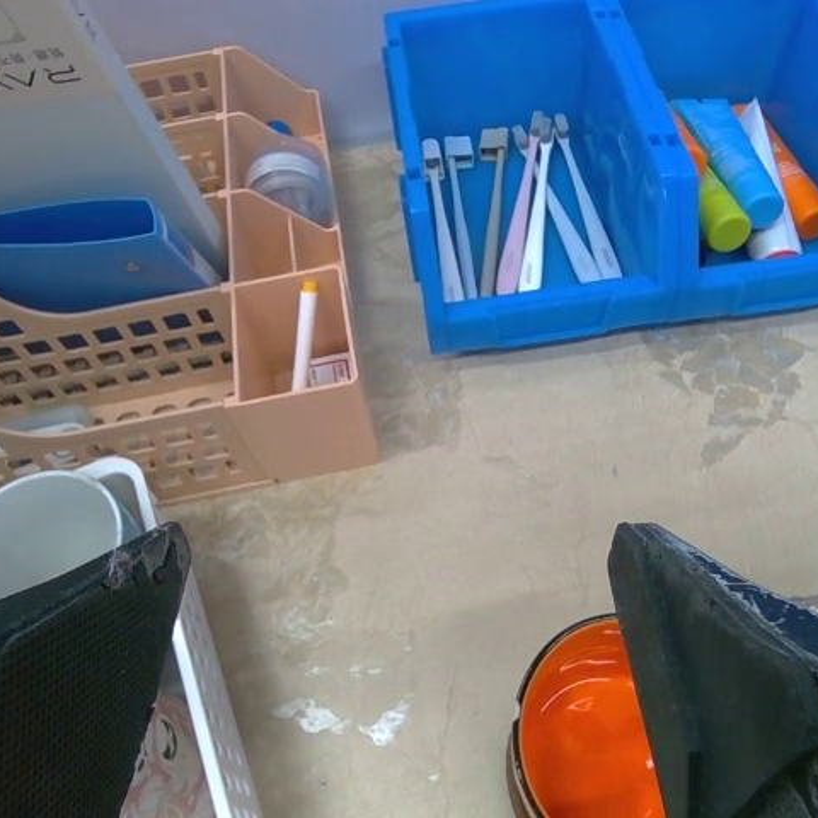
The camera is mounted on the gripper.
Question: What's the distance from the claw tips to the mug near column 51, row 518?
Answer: 269 mm from the fingertips.

